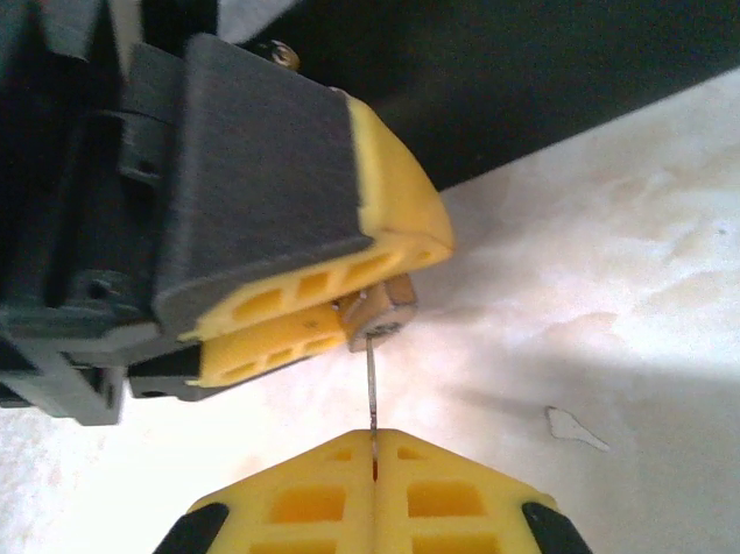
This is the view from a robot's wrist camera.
The distance between the camera and the spot at (301, 257) comes out to 8 centimeters.
The estimated distance from the spot at (28, 416) to the padlock at (387, 318) is 47 centimeters.
Of the padlock at (387, 318) and the spot at (462, 521), the one sitting further away is the padlock at (387, 318).
From the viewpoint of this photo, the spot at (615, 186) is 13 centimeters away.
The distance between the lens and the spot at (498, 504) is 6 centimeters.
Along the optical axis, the spot at (464, 295) lies beyond the spot at (107, 297) by 8 centimeters.
The spot at (28, 416) appears at a camera distance of 42 centimeters.
